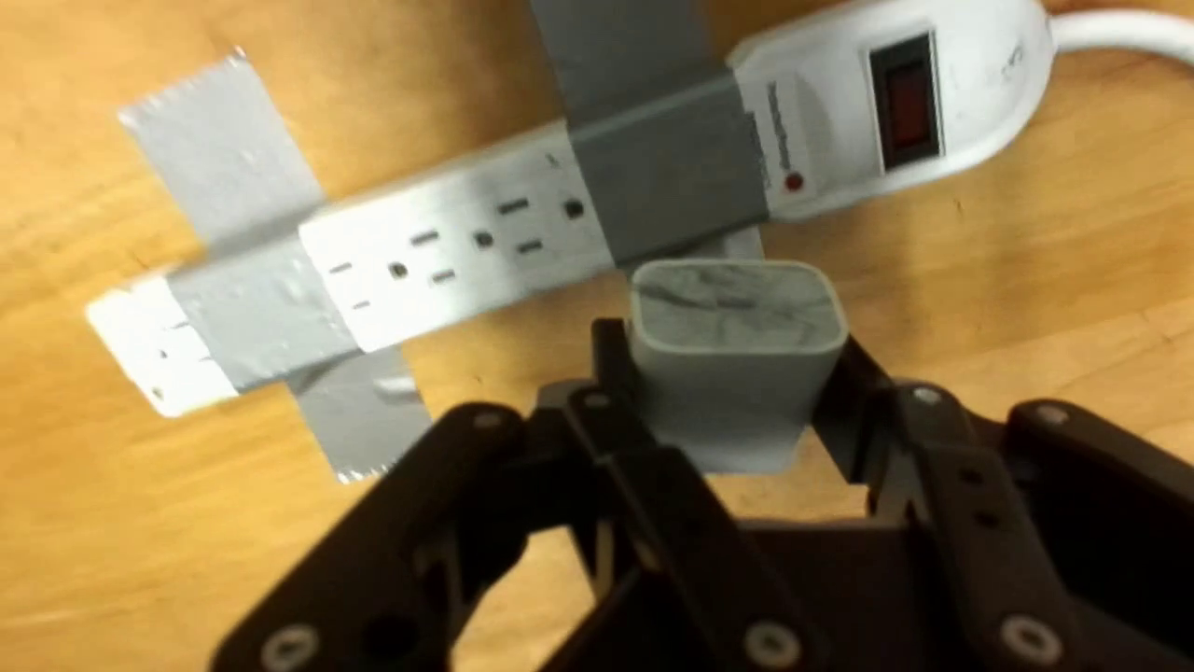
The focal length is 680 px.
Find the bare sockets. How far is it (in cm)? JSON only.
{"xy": [462, 245], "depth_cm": 20.4}
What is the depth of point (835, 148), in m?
0.18
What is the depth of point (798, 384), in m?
0.14
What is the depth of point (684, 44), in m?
0.19
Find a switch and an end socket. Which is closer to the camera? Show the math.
Switch: pixel (905, 103), depth ≈ 17.2 cm
End socket: pixel (183, 345), depth ≈ 22.1 cm
Compare the depths: 17.2 < 22.1
Answer: switch
